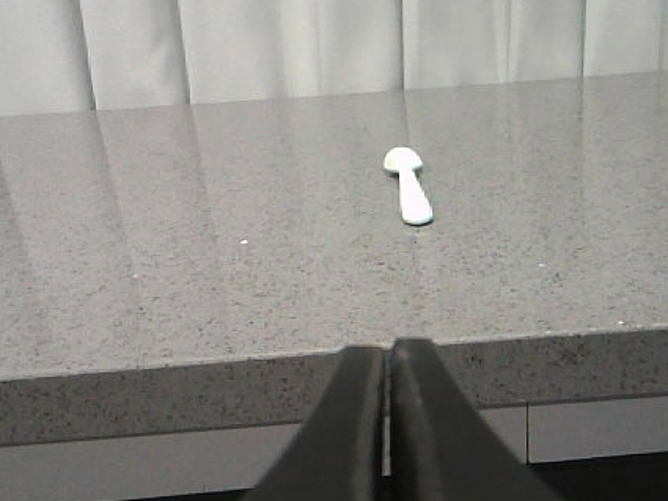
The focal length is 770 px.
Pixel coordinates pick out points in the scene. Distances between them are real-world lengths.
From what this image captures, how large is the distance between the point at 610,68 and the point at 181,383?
771mm

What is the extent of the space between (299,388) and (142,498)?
11.3 cm

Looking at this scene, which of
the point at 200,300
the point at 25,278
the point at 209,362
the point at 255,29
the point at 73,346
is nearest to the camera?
the point at 209,362

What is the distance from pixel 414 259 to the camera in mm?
497

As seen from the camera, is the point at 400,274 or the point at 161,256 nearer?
the point at 400,274

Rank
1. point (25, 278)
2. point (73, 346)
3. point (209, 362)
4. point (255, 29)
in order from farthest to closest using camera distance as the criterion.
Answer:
point (255, 29), point (25, 278), point (73, 346), point (209, 362)

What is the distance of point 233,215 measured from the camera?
0.604 meters

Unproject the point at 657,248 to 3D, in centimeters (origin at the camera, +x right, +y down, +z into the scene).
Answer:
(20.0, -0.1, 47.9)

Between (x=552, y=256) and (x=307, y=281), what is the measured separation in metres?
0.152

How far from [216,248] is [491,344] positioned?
0.221 meters

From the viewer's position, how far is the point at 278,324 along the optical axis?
0.433 m

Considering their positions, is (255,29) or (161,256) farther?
(255,29)

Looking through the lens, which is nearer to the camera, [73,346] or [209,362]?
[209,362]

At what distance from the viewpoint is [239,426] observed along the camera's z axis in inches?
16.86

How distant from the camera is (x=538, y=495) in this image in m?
0.080

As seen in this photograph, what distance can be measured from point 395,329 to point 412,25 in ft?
2.082

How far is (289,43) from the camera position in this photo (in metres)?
0.987

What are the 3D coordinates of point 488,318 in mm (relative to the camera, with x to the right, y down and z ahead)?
(82, 36, 418)

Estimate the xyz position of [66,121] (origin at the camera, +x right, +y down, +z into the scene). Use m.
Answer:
(-0.318, -0.155, 0.957)

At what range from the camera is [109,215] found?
62.9cm

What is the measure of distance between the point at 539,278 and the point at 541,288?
12 mm

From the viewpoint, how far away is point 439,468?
85 millimetres

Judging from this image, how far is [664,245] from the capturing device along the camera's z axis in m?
0.483
